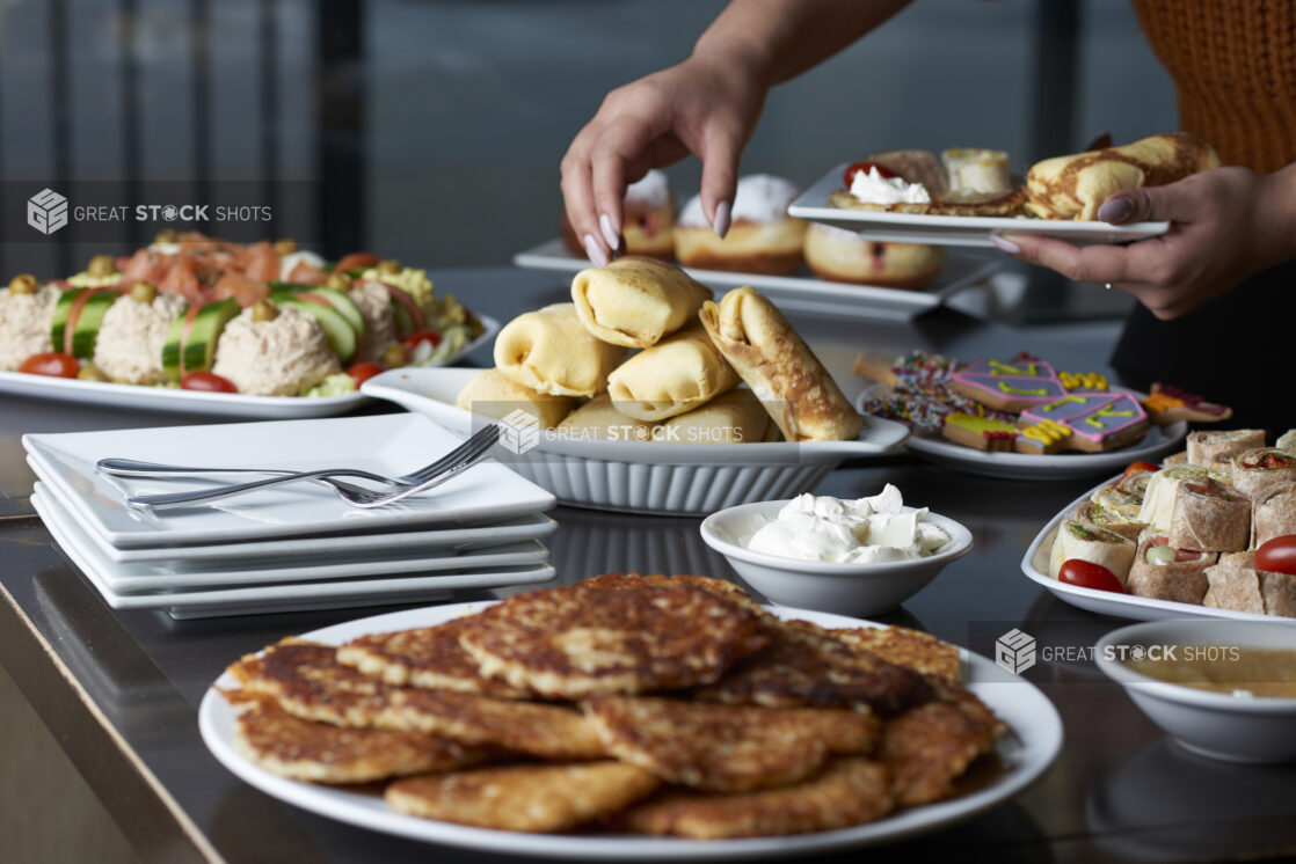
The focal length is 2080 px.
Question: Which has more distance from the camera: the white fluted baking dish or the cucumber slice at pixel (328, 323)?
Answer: the cucumber slice

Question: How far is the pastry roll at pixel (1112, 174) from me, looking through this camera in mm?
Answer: 1120 millimetres

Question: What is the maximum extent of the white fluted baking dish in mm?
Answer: 259 millimetres

